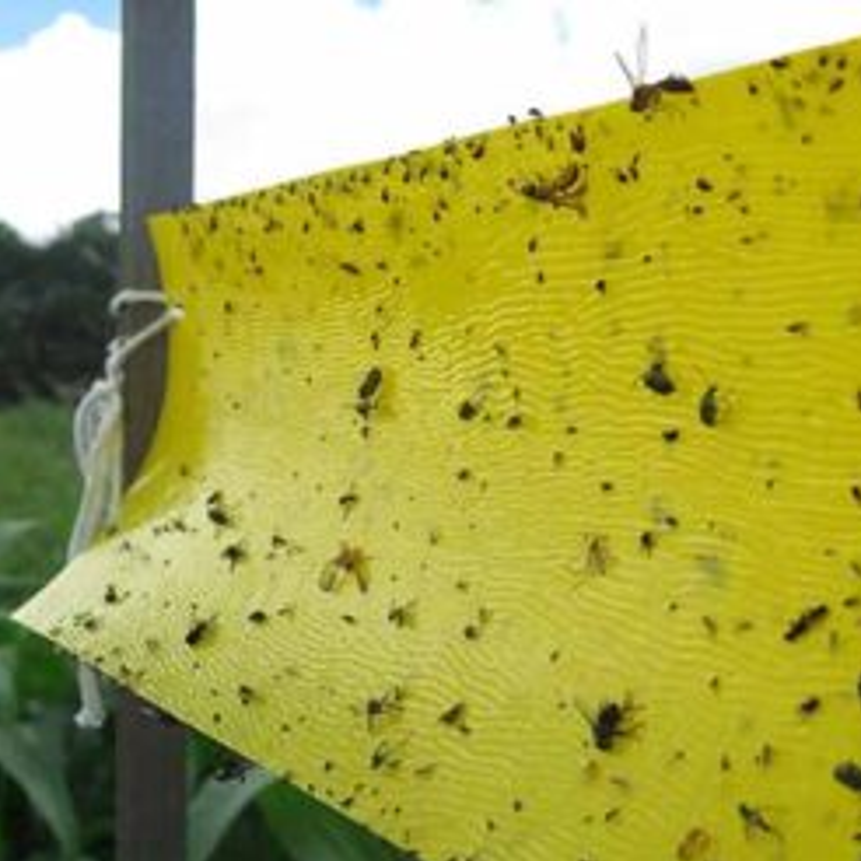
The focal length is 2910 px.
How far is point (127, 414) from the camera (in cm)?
73.1
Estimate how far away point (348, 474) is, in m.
0.69
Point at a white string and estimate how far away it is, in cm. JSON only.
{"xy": [106, 463], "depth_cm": 73.2}
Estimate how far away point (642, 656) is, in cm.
64.5
